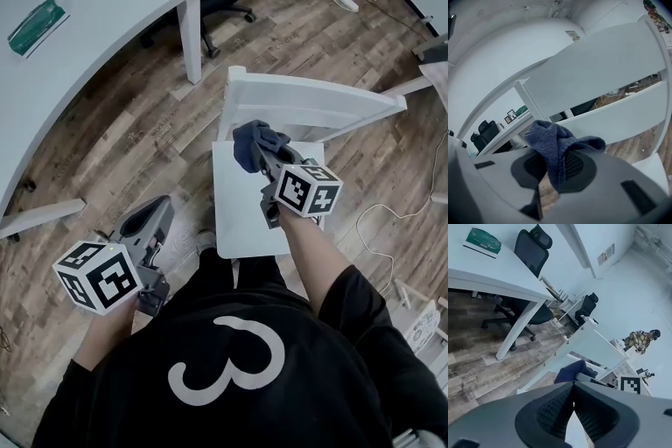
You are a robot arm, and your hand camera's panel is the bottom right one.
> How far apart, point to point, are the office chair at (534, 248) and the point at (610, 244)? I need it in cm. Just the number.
172.2
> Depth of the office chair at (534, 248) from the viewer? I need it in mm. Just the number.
865
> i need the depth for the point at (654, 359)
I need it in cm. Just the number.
205.4
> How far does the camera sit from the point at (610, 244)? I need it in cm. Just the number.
150.0
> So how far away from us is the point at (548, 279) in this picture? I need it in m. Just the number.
1.763
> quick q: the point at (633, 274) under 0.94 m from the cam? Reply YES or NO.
NO.
